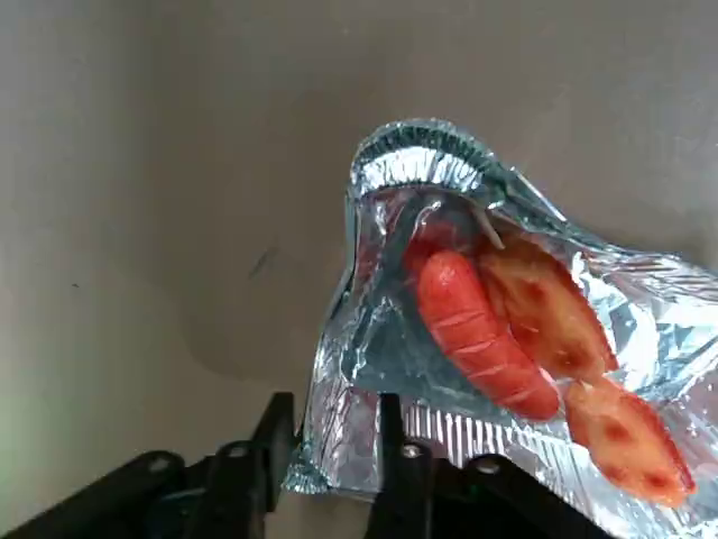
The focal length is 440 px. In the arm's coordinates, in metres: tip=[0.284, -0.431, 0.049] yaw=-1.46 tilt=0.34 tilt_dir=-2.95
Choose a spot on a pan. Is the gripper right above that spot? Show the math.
Pan: pixel (387, 326)
Where the gripper would land: (339, 381)
Gap right in the picture ≈ 0.021 m
Gap up in the picture ≈ 0.015 m
Picture right, in the arm's axes = (cos(yaw), sin(yaw)) = (cos(-1.46), sin(-1.46)) = (0.111, -0.994)
Picture up, in the arm's axes = (-sin(yaw), cos(yaw)) = (0.994, 0.111)
Move = gap right · picture right + gap up · picture up = 0.021 · (0.111, -0.994) + 0.015 · (0.994, 0.111) = (0.017, -0.019) m
Target = tip + move = (0.284, -0.431) + (0.017, -0.019) = (0.301, -0.450) m
Distance to move = √(0.017² + (-0.019)²) = 0.025 m
Lined up (within 0.02 m)? 0.025 ≥ 0.02, so no
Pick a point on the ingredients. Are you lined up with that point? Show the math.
Ingredients: pixel (505, 336)
Where the gripper would land: (339, 381)
Gap right in the picture ≈ 0.070 m
Gap up in the picture ≈ 0.011 m
Picture right, in the arm's axes = (cos(yaw), sin(yaw)) = (cos(-1.46), sin(-1.46)) = (0.111, -0.994)
Picture up, in the arm's axes = (-sin(yaw), cos(yaw)) = (0.994, 0.111)
Move = gap right · picture right + gap up · picture up = 0.070 · (0.111, -0.994) + 0.011 · (0.994, 0.111) = (0.019, -0.068) m
Target = tip + move = (0.284, -0.431) + (0.019, -0.068) = (0.303, -0.499) m
Distance to move = √(0.019² + (-0.068)²) = 0.071 m
Lined up (within 0.02 m)? 0.071 ≥ 0.02, so no
